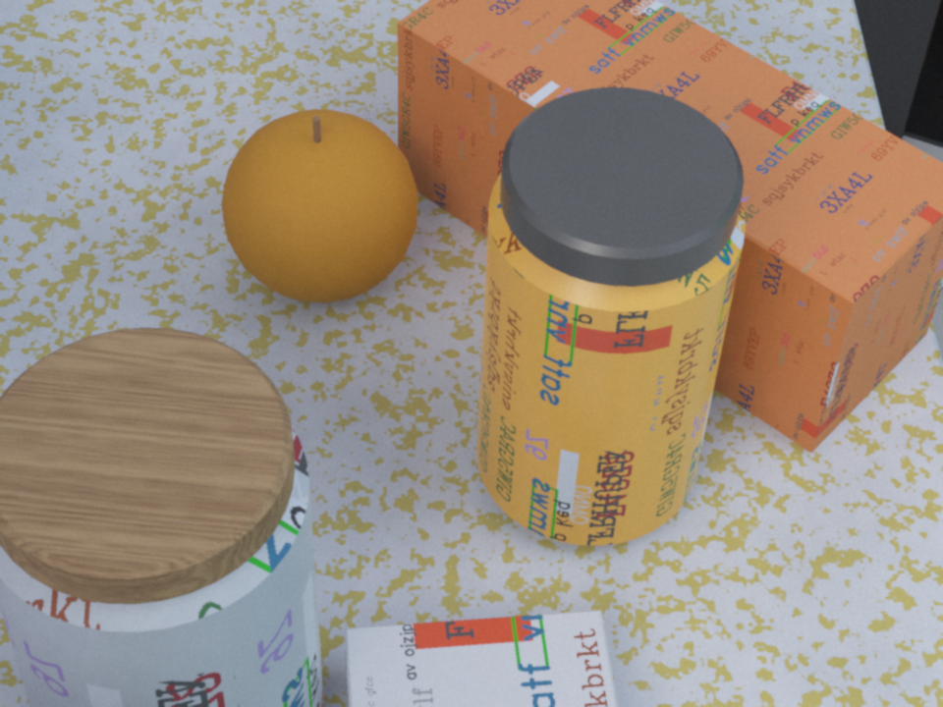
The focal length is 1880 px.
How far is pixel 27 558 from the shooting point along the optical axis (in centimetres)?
44.6

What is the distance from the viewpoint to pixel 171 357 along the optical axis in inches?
18.90

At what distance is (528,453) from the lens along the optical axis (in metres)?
0.573

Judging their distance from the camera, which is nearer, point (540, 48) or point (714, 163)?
point (714, 163)

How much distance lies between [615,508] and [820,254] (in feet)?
0.333

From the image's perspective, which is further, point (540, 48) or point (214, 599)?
point (540, 48)

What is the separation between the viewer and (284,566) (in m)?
0.469

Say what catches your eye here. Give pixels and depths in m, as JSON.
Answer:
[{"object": "jar", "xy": [156, 528], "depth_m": 0.447}]

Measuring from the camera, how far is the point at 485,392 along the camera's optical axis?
0.581 meters

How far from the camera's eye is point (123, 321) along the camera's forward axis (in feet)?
2.171

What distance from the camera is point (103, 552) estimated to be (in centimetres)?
44.2

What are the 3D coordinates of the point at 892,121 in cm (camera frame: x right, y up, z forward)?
(40.7, 22.5, 182.1)

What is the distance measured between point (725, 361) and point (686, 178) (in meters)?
0.131

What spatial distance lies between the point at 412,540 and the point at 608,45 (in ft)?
0.599

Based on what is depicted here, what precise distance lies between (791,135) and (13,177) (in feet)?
0.952

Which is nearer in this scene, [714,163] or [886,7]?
[714,163]

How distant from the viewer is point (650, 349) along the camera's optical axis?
52.6 centimetres

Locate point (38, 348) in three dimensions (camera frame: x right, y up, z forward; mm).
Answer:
(-150, 2, 653)
